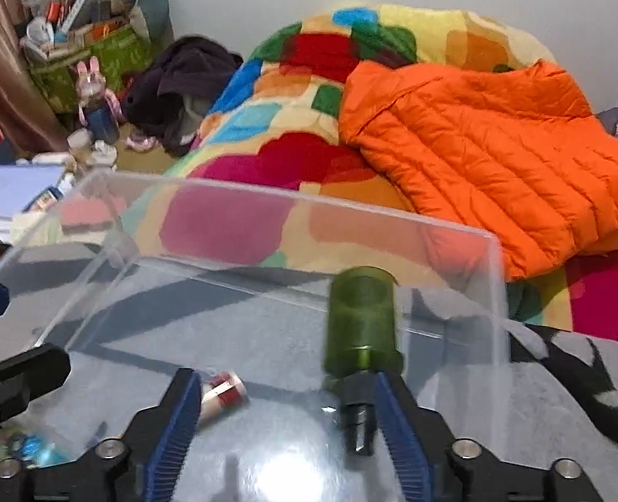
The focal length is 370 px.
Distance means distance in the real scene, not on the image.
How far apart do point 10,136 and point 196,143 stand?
1.38 meters

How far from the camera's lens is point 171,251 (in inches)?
9.95

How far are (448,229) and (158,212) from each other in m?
0.18

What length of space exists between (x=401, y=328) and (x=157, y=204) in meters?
0.18

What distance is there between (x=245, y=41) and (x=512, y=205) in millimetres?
1617

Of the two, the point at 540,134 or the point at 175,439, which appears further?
the point at 540,134

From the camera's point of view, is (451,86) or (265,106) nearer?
(451,86)

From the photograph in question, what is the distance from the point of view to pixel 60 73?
1.30 m

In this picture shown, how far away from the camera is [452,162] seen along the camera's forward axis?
0.42 m

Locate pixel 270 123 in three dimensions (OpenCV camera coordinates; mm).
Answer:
(-60, -209, 571)

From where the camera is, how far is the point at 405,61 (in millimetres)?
671

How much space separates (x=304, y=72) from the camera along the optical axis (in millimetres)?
663

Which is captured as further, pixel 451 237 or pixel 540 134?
pixel 540 134

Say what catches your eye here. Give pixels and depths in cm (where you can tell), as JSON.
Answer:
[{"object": "bed", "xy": [292, 143], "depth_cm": 50.1}, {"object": "clear bin", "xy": [470, 273]}, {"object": "orange puffer jacket", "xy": [487, 143], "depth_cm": 40.2}, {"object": "beige tube", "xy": [221, 398], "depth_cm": 17.6}]

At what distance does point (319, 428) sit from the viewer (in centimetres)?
17.3

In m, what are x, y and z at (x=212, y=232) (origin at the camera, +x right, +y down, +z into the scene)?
(-0.061, -0.012, 0.229)

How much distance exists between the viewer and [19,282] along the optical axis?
0.553ft

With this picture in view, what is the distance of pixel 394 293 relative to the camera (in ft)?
0.66
